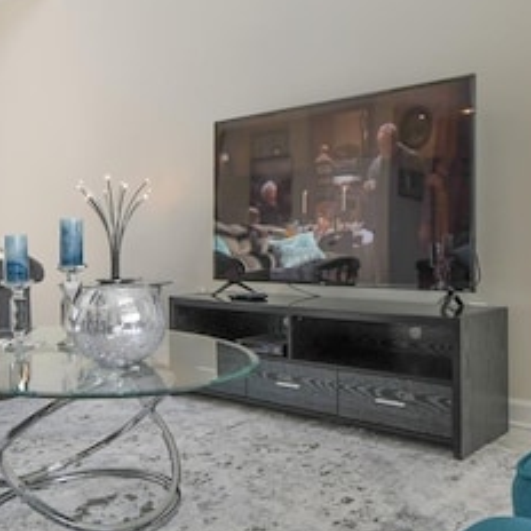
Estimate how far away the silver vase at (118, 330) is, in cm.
179.2
